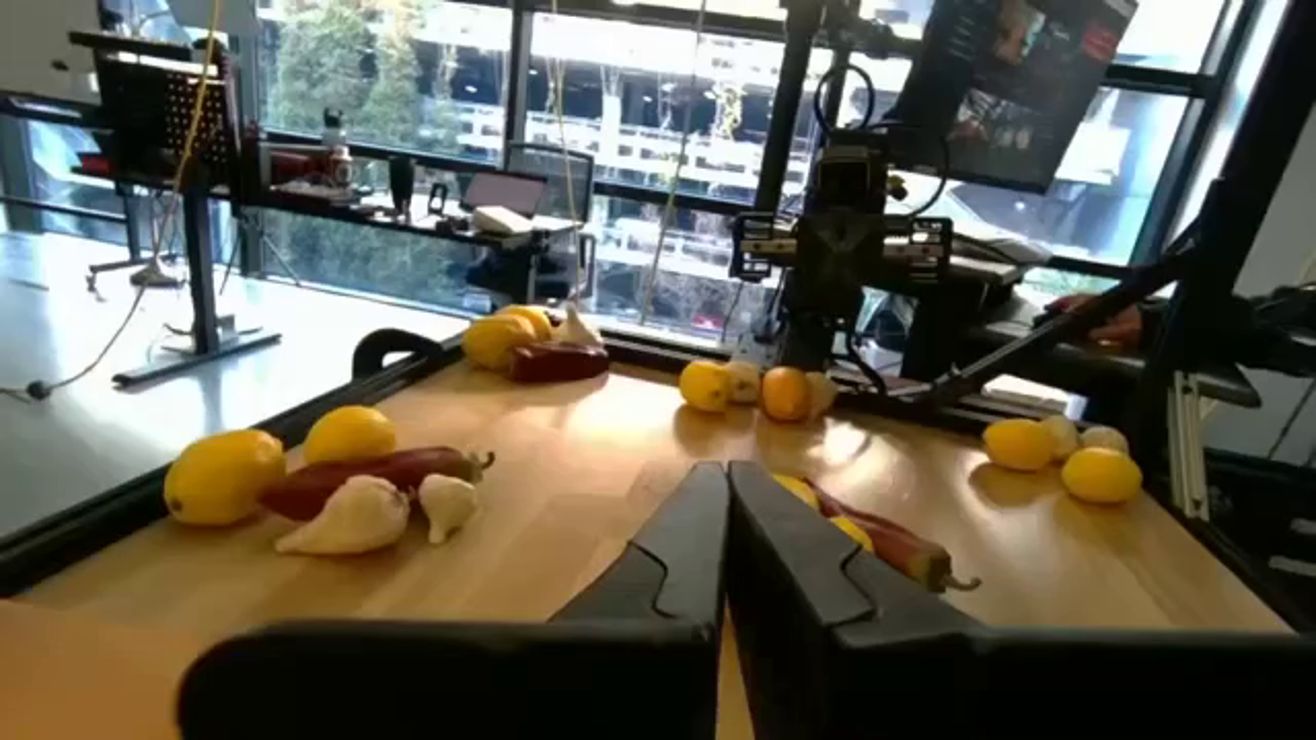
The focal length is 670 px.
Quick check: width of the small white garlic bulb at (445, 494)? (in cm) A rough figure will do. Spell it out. three centimetres
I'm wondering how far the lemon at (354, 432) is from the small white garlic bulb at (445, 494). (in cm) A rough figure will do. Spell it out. nine centimetres
